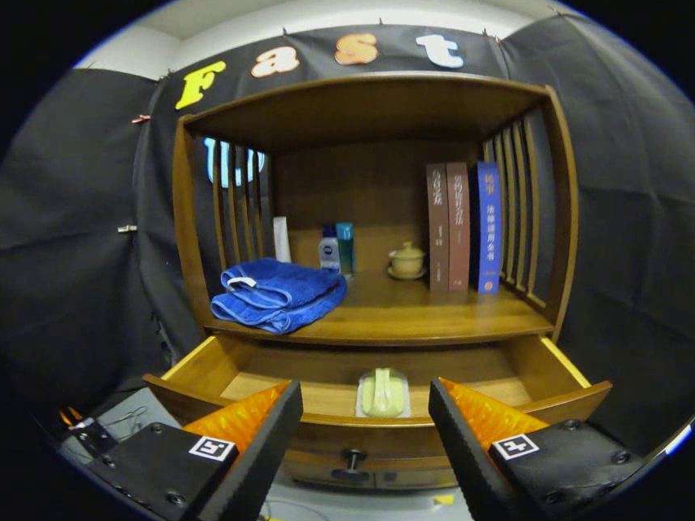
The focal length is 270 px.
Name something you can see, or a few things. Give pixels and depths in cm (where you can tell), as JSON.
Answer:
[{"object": "clear wrapper", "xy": [383, 392]}, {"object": "countertop", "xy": [411, 309], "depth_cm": 39.3}, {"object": "white box", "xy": [281, 238], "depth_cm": 57.9}, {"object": "wooden drawer", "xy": [558, 399], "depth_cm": 15.1}, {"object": "saucer", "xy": [396, 276], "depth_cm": 55.0}, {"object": "small dark knob", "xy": [354, 459], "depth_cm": 18.6}]

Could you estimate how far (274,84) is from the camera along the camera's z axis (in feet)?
2.88

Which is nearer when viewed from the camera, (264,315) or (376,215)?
(264,315)

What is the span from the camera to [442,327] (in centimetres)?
32.2

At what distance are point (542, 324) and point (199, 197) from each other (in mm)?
1203

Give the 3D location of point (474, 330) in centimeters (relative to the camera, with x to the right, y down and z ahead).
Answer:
(16.1, 10.2, 30.1)

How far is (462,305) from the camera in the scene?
0.39 m

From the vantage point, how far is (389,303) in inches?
16.91

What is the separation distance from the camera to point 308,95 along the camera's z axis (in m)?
0.29

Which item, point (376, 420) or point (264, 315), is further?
point (264, 315)

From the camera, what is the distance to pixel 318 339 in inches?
12.93

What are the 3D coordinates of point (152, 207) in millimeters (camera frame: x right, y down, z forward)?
(-931, -300, 998)

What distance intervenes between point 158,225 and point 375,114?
3.696ft

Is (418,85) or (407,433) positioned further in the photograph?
(418,85)

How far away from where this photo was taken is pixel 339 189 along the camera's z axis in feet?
2.01

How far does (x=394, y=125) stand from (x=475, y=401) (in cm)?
51.3

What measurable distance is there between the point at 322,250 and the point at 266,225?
0.491 feet

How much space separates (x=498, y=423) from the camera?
0.244 feet
